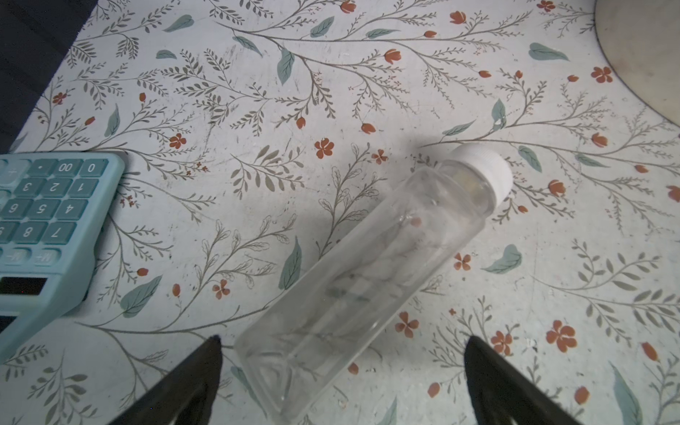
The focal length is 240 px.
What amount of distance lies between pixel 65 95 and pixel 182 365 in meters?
0.305

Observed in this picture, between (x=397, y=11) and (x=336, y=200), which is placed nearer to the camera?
(x=336, y=200)

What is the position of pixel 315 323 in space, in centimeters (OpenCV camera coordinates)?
(-1.0, 4.2, 9.9)

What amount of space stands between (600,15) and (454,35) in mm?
120

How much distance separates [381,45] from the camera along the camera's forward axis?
0.738ft

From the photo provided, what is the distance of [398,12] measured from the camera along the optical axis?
235 millimetres

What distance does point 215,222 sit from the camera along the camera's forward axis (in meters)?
0.187

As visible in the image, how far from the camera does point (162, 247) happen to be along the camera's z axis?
185mm

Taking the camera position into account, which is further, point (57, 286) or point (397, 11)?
point (397, 11)

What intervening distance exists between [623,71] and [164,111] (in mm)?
385

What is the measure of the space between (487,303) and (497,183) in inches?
3.00

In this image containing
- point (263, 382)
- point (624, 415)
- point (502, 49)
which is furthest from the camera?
point (502, 49)

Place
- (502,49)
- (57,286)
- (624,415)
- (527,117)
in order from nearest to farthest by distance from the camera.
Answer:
(624,415)
(57,286)
(527,117)
(502,49)

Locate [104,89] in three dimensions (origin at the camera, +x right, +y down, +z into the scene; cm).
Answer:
(-22.5, -11.0, 23.5)

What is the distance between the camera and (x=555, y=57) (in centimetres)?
20.7

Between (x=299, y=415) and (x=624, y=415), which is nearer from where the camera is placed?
(x=299, y=415)

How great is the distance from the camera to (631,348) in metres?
0.144

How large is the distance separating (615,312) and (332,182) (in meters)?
0.197

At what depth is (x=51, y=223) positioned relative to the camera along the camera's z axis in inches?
6.76

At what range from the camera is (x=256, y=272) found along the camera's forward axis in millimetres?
174

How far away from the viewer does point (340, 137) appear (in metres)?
0.200

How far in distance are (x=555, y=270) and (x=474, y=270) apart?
0.051m

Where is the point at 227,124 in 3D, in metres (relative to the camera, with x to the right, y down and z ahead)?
(-0.098, -0.071, 0.213)
